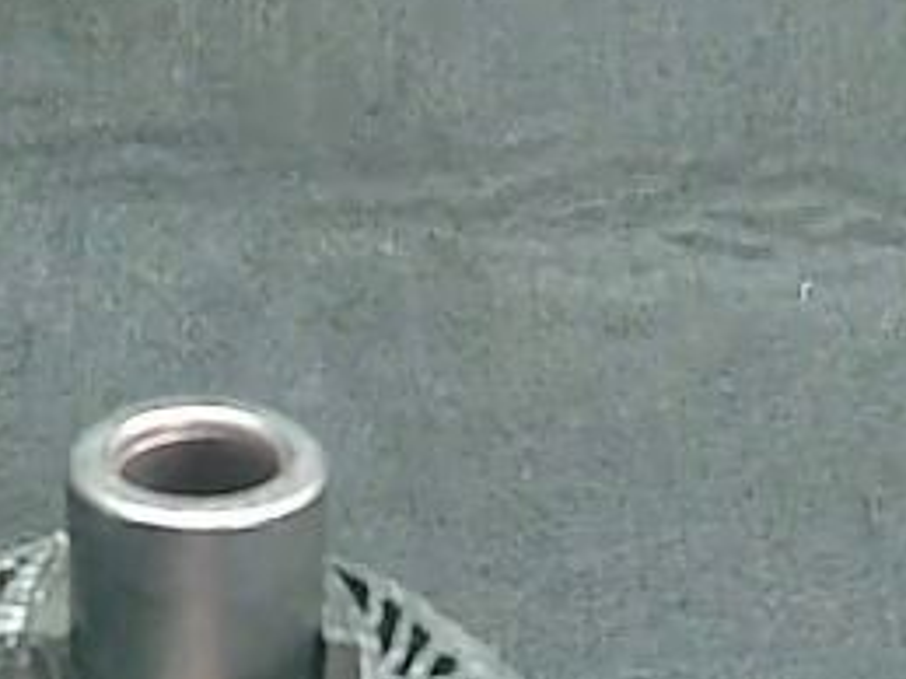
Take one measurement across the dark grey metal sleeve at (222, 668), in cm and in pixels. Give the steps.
Physical size ≈ 1.9 cm
Edge pixels: (68, 668), (323, 668)
Size in the image = 323 − 68 = 255 px
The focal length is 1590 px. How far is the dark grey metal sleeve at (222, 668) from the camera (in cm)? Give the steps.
Depth = focal length × physical size / size in the image = 1590 × 1.9 / 255 = 11.8 cm
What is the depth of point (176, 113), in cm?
25.7
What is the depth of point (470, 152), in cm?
26.7
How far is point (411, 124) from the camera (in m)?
0.266
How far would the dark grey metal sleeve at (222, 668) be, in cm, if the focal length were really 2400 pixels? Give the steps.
Depth = focal length × physical size / size in the image = 2400 × 1.9 / 255 = 17.9 cm
